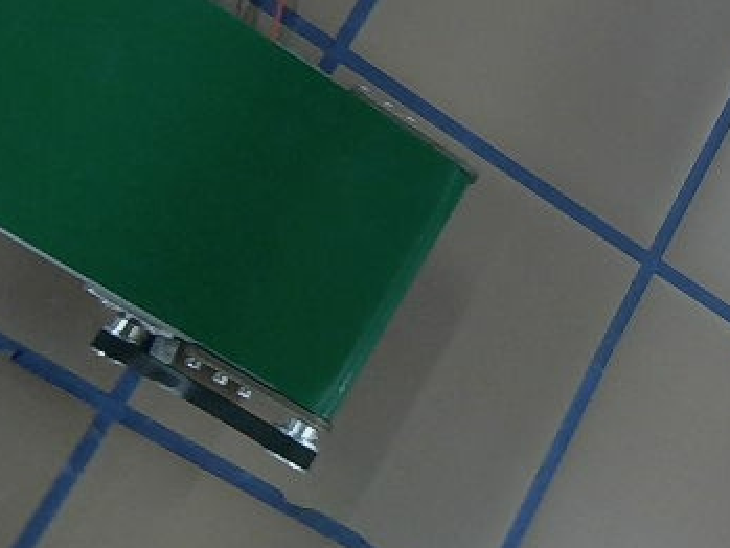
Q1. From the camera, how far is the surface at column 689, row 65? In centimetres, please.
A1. 61.9cm.

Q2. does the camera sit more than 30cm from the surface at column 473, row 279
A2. Yes.

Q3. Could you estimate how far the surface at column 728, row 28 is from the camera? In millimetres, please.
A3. 627mm.

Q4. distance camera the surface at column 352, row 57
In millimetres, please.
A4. 578mm.

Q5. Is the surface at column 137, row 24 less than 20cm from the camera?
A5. No.

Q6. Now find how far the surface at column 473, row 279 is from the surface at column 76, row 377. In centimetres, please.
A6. 23.0cm.

